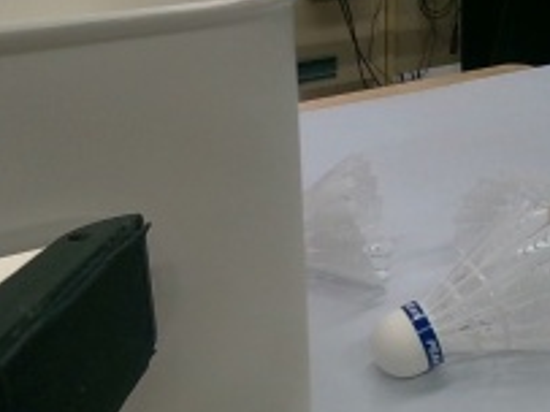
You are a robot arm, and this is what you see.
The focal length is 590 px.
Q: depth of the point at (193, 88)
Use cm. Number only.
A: 10.6
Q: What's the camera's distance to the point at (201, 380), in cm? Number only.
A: 13.5
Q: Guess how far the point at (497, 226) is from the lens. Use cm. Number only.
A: 23.1
